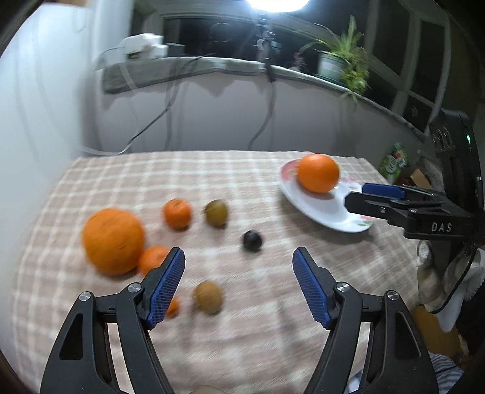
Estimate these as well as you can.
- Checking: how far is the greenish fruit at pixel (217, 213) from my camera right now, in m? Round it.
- Close to 0.22 m.
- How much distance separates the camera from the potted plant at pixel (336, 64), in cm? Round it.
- Estimated at 44 cm.
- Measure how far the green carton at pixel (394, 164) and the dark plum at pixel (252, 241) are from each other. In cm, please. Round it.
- Around 89 cm.
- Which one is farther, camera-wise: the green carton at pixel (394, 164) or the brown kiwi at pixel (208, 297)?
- The green carton is the farther one.
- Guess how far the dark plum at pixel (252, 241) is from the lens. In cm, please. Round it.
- Its depth is about 20 cm.
